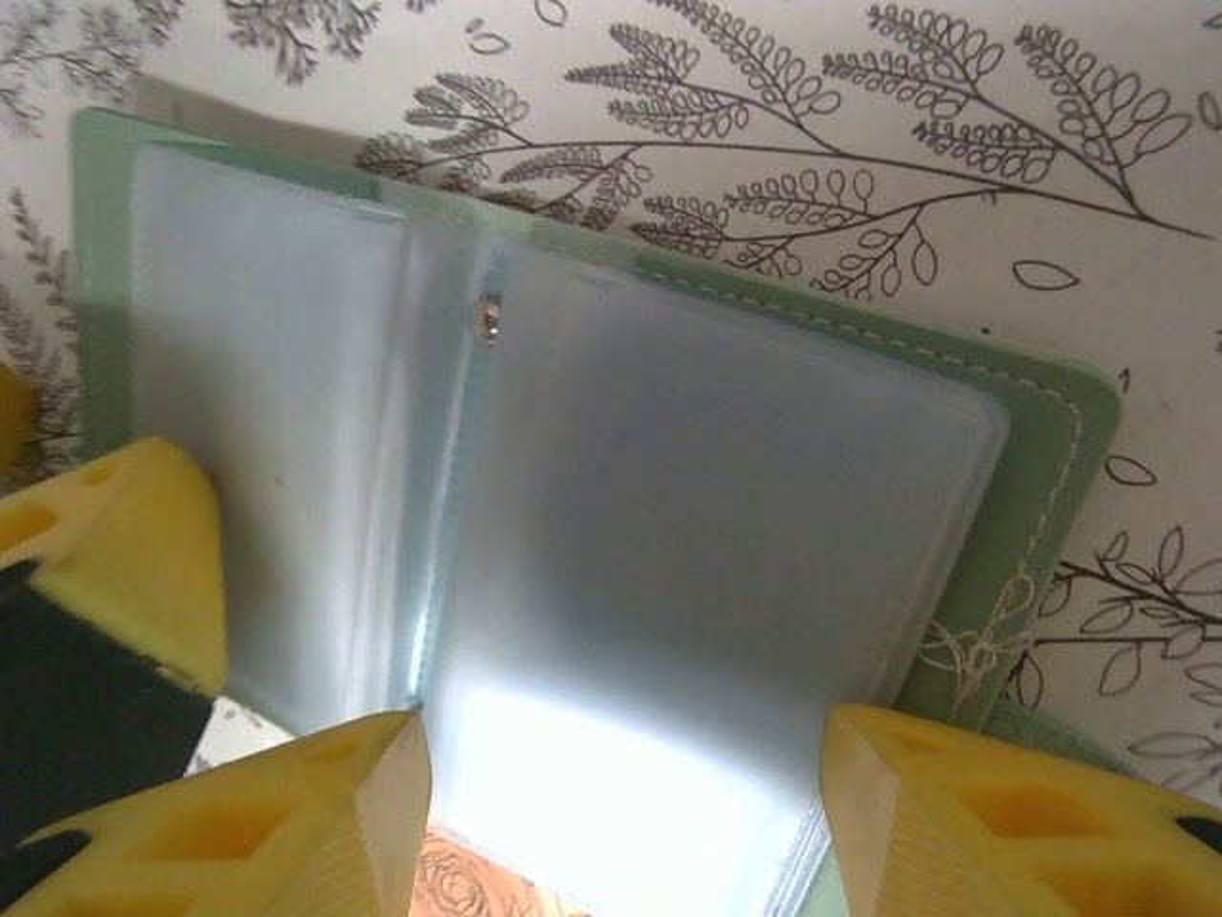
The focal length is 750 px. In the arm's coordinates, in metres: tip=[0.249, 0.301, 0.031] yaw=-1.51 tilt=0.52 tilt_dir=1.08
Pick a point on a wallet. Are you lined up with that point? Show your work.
Wallet: pixel (613, 505)
Where the gripper would land: (663, 698)
Error right in the picture ~ -0.006 m
Error up in the picture ~ 0.027 m
Picture right, in the arm's axes = (cos(yaw), sin(yaw)) = (cos(-1.51), sin(-1.51)) = (0.061, -0.998)
Picture up, in the arm's axes = (-sin(yaw), cos(yaw)) = (0.998, 0.061)
Move = error right * picture right + error up * picture up = -0.006 * (0.061, -0.998) + 0.027 * (0.998, 0.061) = (0.027, 0.008) m
Target = tip + move = (0.249, 0.301) + (0.027, 0.008) = (0.276, 0.309) m
Length of the move = sqrt(0.027**2 + 0.008**2) = 0.028 m
Lined up (within 0.02 m)? 0.028 >= 0.02, so no
